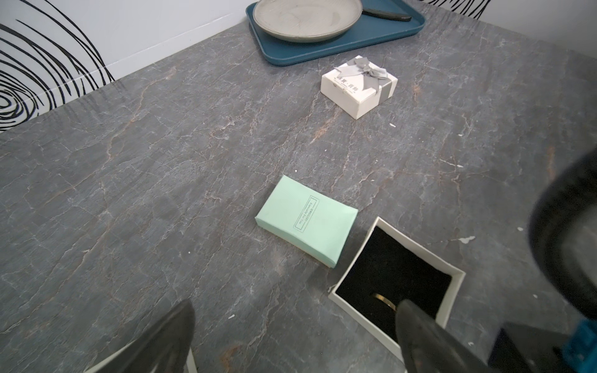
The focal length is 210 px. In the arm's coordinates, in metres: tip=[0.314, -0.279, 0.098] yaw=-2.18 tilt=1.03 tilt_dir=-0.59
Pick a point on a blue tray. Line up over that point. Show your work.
Blue tray: pixel (372, 38)
Spot straight below the gripper: (301, 316)
Gap right in the picture ≈ 0.131 m
Gap up in the picture ≈ 0.389 m
Picture right, in the arm's axes = (cos(yaw), sin(yaw)) = (cos(-2.18), sin(-2.18)) = (-0.572, -0.820)
Picture up, in the arm's axes = (-sin(yaw), cos(yaw)) = (0.820, -0.572)
Move = gap right × picture right + gap up × picture up = 0.131 × (-0.572, -0.820) + 0.389 × (0.820, -0.572) = (0.244, -0.330) m
Target = tip + move = (0.314, -0.279) + (0.244, -0.330) = (0.558, -0.609) m
Length of the move = √(0.244² + (-0.330)²) = 0.410 m
Lined up before moving (within 0.02 m)? 0.410 ≥ 0.02, so no
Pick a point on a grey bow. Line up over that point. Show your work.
Grey bow: pixel (372, 72)
Spot straight below the gripper: (301, 316)
Gap right in the picture ≈ 0.106 m
Gap up in the picture ≈ 0.273 m
Picture right, in the arm's axes = (cos(yaw), sin(yaw)) = (cos(-2.18), sin(-2.18)) = (-0.572, -0.820)
Picture up, in the arm's axes = (-sin(yaw), cos(yaw)) = (0.820, -0.572)
Move = gap right × picture right + gap up × picture up = 0.106 × (-0.572, -0.820) + 0.273 × (0.820, -0.572) = (0.163, -0.243) m
Target = tip + move = (0.314, -0.279) + (0.163, -0.243) = (0.477, -0.522) m
Length of the move = √(0.163² + (-0.243)²) = 0.293 m
Lined up before moving (within 0.02 m)? 0.293 ≥ 0.02, so no
